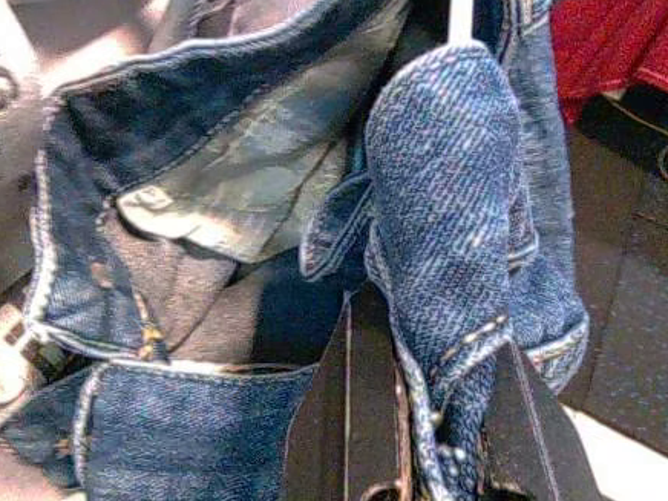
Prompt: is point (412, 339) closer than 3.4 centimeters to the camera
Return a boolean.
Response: false

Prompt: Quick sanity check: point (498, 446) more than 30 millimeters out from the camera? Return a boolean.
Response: true

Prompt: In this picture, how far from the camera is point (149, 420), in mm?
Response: About 129 millimeters from the camera.

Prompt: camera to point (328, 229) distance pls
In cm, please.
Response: The depth is 12.5 centimeters.

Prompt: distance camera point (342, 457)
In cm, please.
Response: Approximately 7.1 centimeters.

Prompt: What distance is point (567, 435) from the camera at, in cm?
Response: It's roughly 7.6 centimeters from the lens.

